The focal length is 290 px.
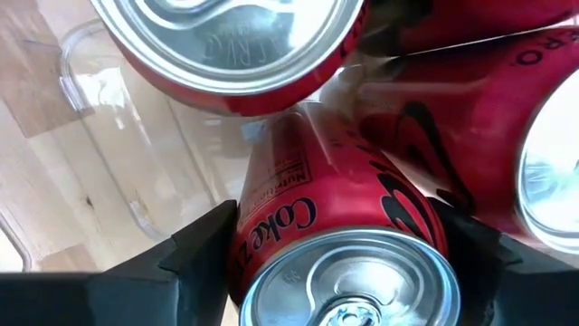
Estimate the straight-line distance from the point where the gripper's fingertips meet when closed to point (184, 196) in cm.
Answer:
11.9

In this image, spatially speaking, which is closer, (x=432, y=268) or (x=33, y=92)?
(x=432, y=268)

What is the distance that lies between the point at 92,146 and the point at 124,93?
0.129ft

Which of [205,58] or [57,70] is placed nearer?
[205,58]

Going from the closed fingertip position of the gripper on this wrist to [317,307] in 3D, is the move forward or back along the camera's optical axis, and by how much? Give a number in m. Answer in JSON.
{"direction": "back", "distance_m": 0.039}

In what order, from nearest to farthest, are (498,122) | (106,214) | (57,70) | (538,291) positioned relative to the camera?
(538,291) → (498,122) → (57,70) → (106,214)

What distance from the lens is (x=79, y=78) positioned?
17.0 centimetres

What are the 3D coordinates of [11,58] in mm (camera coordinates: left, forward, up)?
(159, 164, 60)

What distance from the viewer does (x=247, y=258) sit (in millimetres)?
72

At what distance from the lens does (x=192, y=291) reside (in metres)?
0.067

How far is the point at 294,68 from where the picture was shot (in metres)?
0.064

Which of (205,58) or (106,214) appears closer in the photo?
(205,58)

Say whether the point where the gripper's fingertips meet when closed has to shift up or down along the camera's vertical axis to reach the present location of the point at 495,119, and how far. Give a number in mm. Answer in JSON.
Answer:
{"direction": "up", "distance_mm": 30}

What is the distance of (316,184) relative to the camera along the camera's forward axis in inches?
2.95

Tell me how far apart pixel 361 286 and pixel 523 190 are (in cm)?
4.9

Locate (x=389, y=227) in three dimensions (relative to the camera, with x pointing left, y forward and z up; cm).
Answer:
(-2.1, 6.4, -1.4)

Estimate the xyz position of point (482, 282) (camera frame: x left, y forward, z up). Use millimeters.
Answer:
(-43, 66, -27)

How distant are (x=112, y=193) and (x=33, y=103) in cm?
6.8

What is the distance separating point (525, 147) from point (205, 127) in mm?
160

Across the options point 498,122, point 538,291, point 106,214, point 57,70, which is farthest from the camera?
point 106,214

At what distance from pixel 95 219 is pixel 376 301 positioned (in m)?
0.194

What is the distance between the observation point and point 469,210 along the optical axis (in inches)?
3.50

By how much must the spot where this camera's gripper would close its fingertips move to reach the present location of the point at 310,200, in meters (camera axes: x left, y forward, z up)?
(0.006, -0.038, 0.010)

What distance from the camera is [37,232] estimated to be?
0.623 ft

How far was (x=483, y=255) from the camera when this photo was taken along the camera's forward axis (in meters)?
0.067

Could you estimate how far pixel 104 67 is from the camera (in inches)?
6.67
